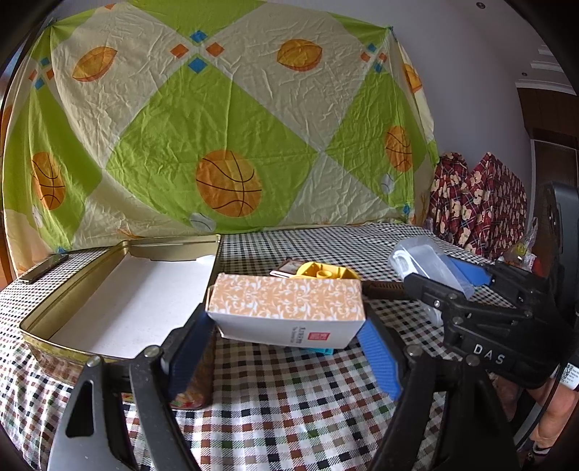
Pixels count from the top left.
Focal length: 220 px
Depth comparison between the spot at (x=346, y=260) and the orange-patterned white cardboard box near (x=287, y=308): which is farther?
the spot at (x=346, y=260)
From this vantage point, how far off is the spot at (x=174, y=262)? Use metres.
0.360 m
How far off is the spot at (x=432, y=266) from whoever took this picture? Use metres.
0.158 m
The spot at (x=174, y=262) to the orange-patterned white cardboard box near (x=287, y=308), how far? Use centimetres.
32.6 cm
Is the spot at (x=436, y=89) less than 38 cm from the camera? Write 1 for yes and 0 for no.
0
